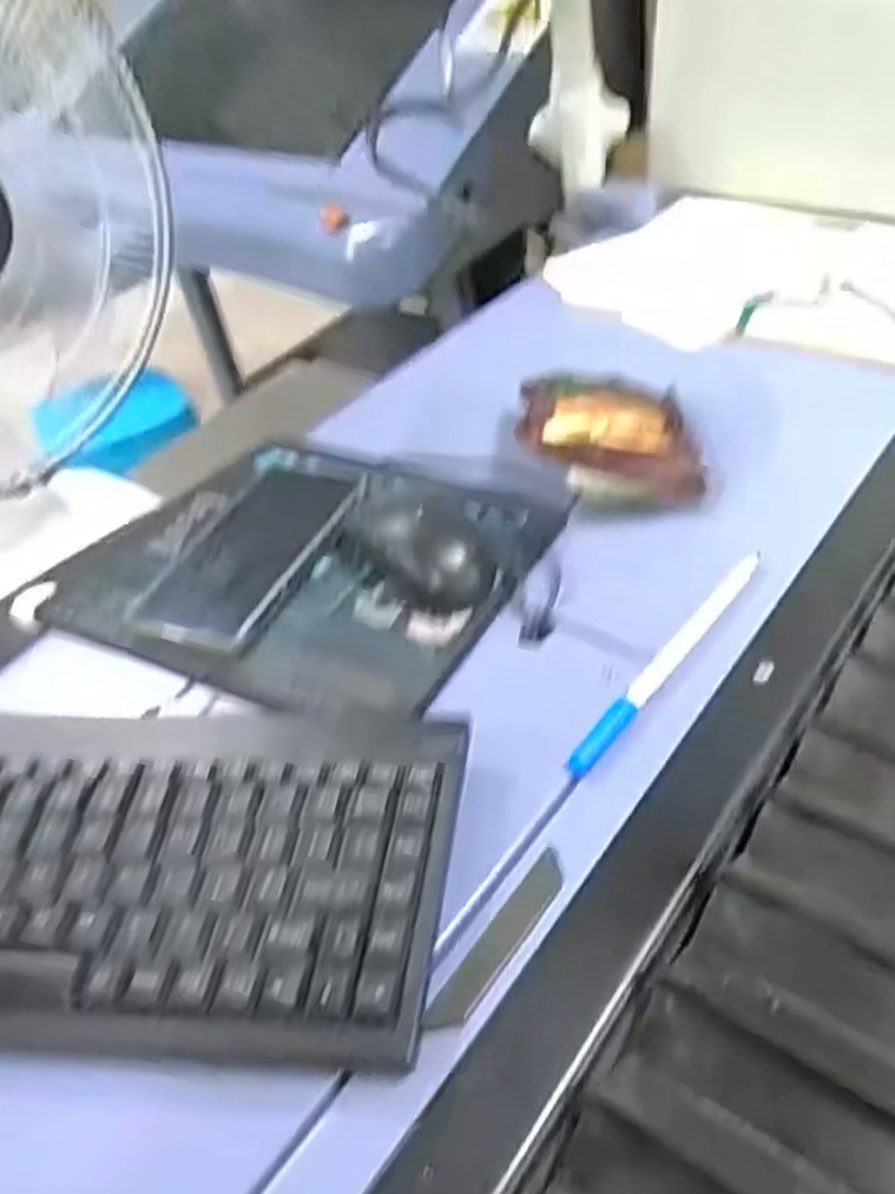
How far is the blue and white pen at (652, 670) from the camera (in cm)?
45.5
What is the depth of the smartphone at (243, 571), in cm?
53.4
